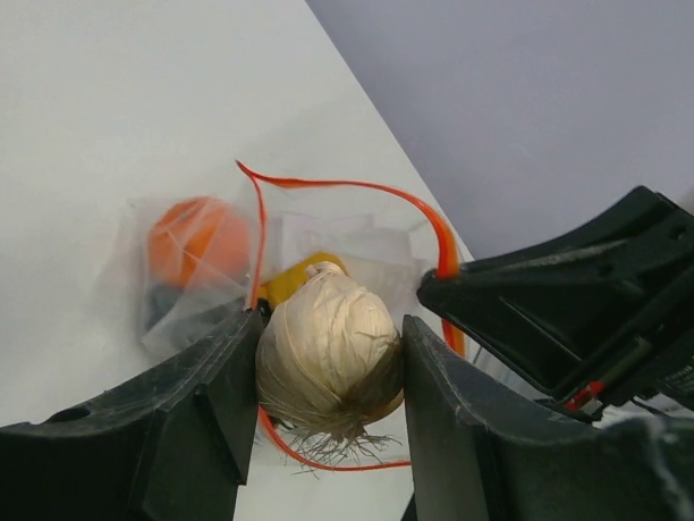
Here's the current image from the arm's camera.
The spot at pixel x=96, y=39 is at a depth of 0.42 meters.
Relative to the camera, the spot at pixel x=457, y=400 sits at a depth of 0.08 meters.
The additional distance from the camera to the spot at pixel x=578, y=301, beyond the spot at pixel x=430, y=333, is 0.10 meters.
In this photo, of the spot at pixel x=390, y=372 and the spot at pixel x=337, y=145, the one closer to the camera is the spot at pixel x=390, y=372.
